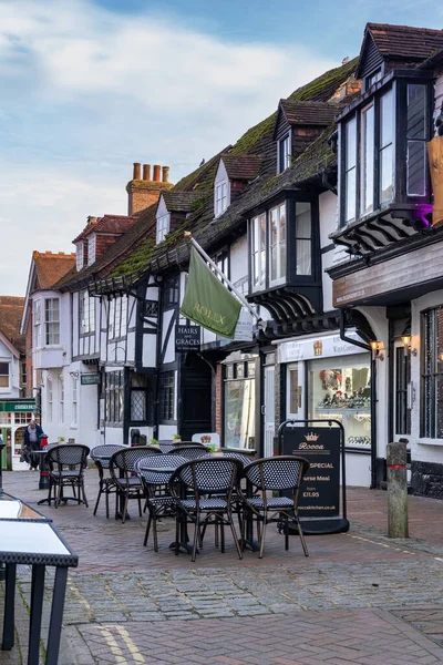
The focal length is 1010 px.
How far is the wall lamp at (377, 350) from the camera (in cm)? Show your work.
Edge pixels: (376, 340), (380, 360)
Real size: about 36.9 cm
Size in pixels = sqrt((380 - 376)^2 + (360 - 340)^2) = 20 px
Distance from the camera = focal length * real size / size in pixels = 1010 * 36.9 / 20 = 1863.5 cm
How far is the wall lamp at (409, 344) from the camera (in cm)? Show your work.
Edge pixels: (407, 335), (412, 355)
Real size: about 35.9 cm
Size in pixels = sqrt((412 - 407)^2 + (355 - 335)^2) = 21 px
Distance from the camera = focal length * real size / size in pixels = 1010 * 35.9 / 21 = 1726.6 cm
